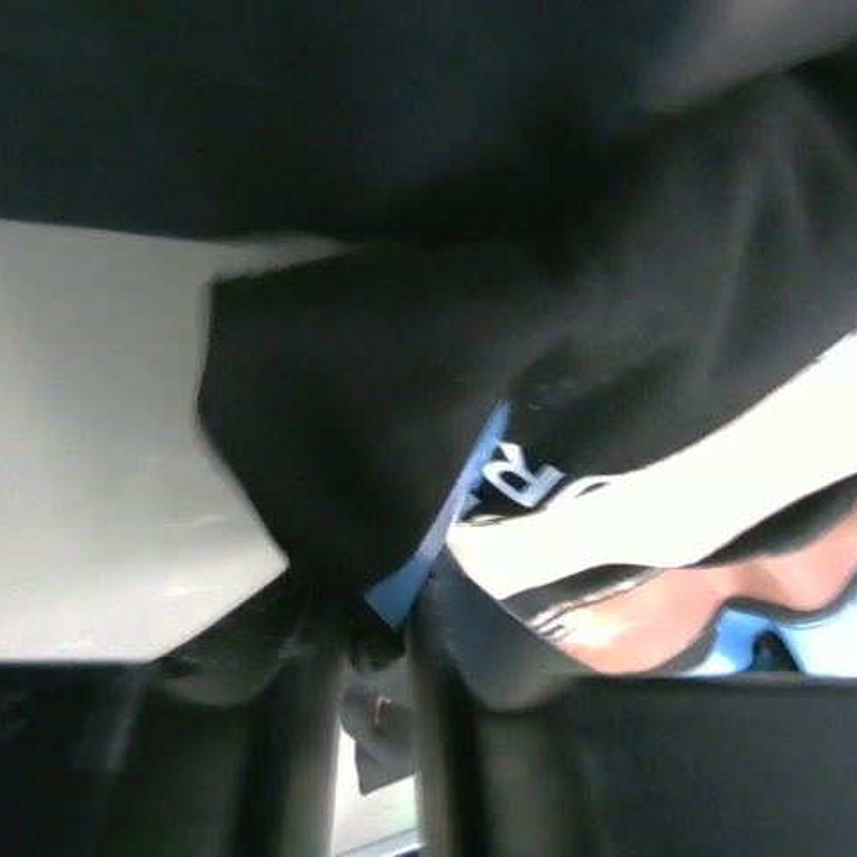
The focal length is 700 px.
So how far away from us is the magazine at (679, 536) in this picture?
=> Roughly 16.3 cm.
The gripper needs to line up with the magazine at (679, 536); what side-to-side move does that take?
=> Right 7.1 cm.
